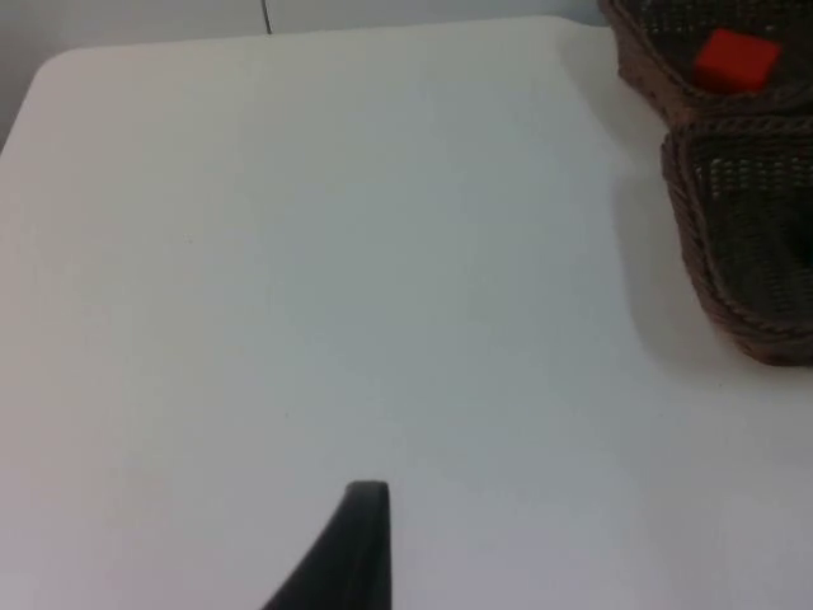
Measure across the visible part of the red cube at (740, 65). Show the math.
Actual span ~ 5.2 cm
Edge pixels: (698, 56), (771, 73)
Span in pixels = sqrt((771 - 698)**2 + (73 - 56)**2) = 75 px
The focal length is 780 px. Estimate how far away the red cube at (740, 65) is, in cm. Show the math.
Depth = focal length * actual span / span in pixels = 780 * 5.2 / 75 = 54.1 cm
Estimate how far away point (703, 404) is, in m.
0.465
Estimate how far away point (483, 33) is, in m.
0.735
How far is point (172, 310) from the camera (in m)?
0.529
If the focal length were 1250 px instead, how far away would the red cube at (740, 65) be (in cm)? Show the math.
Depth = focal length * actual span / span in pixels = 1250 * 5.2 / 75 = 86.7 cm
